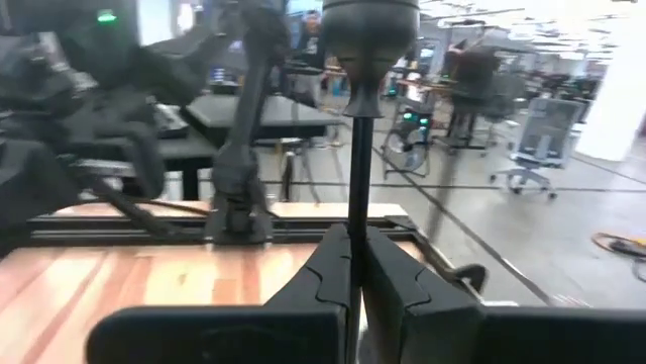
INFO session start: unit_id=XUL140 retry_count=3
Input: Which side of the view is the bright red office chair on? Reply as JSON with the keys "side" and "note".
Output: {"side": "right", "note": "The office chair is grey, not bright red."}
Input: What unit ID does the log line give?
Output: The unit ID is XUL140.
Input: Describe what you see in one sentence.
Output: My dark gripper fingers are around a thin black rod with a rounded dark piece at its top, above a light wooden surface, with a robot arm and a large, blurry workspace behind.
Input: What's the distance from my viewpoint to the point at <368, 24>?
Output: 0.08 m
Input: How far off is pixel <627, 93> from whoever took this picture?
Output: 4.07 m
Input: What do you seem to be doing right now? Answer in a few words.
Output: Gripping a thin, dark, upright object
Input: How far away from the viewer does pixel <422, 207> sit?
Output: 2.84 m
